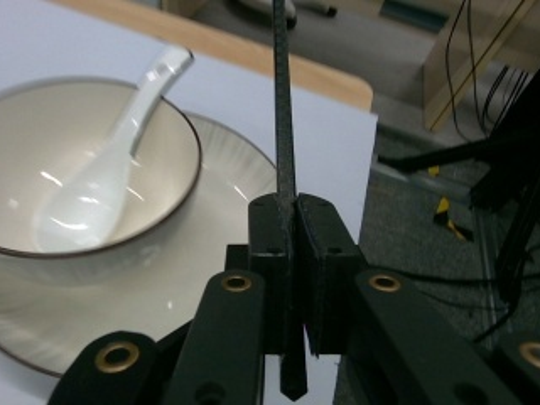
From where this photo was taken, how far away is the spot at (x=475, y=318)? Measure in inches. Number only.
40.3
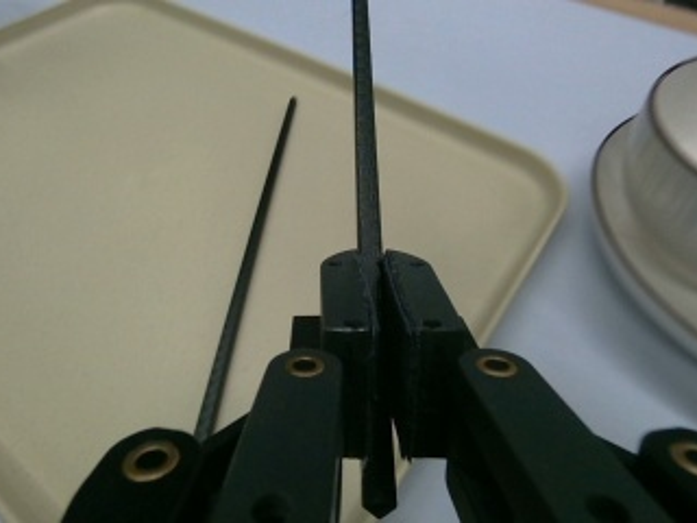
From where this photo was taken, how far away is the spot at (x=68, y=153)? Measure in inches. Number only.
10.2
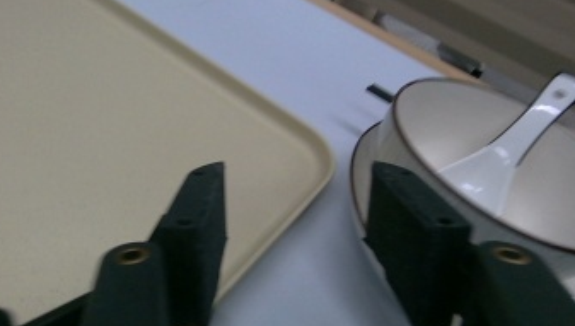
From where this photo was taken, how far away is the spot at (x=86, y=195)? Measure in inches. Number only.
6.7
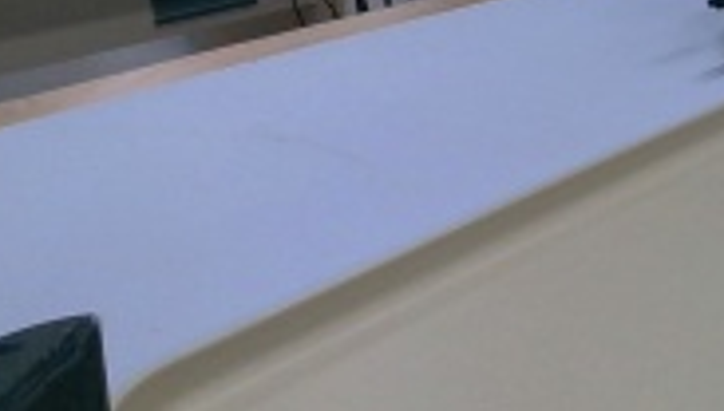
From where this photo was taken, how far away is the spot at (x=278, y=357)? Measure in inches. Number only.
9.1
